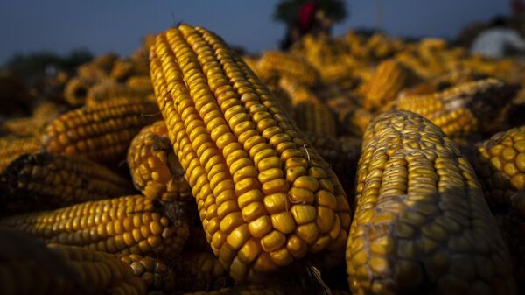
From the lens, the corn cob @ (x=243, y=158) is about two hundred twenty-four millimetres away.
